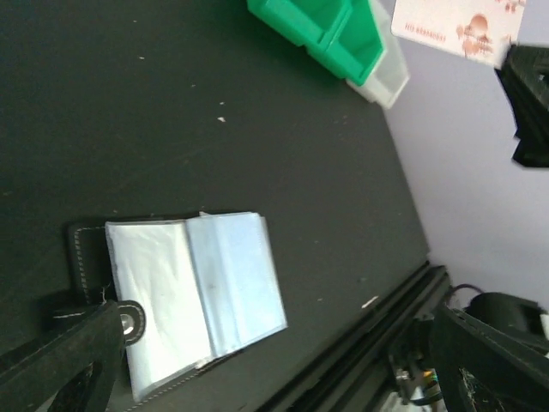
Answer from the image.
1. Could you estimate how far the strap is from the camera? Reply in plain English.
Close to 16.1 centimetres.
